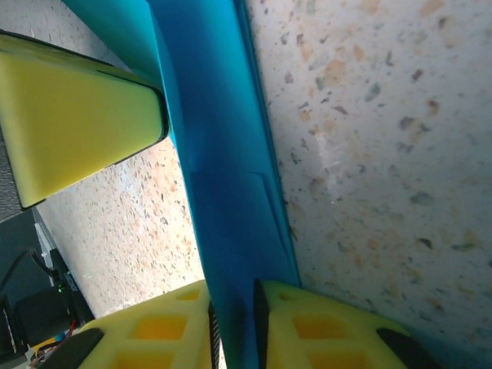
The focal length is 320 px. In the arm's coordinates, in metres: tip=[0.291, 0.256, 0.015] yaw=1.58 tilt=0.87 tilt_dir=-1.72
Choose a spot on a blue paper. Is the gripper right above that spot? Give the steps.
Blue paper: at (220, 135)
Where the gripper would land: (238, 295)
Offset right in the image ≈ -0.010 m
Offset up in the image ≈ 0.045 m
Image right, in the arm's axes = (cos(yaw), sin(yaw)) = (cos(1.58), sin(1.58)) = (-0.009, 1.000)
Image up, in the arm's axes = (-sin(yaw), cos(yaw)) = (-1.000, -0.009)
Move = offset right * image right + offset up * image up = -0.010 * (-0.009, 1.000) + 0.045 * (-1.000, -0.009) = (-0.045, -0.010) m
Goal = tip + move = (0.291, 0.256) + (-0.045, -0.010) = (0.246, 0.246) m
Length of the move = sqrt((-0.045)^2 + (-0.010)^2) = 0.046 m
Lined up (within 0.02 m)? 0.046 >= 0.02, so no
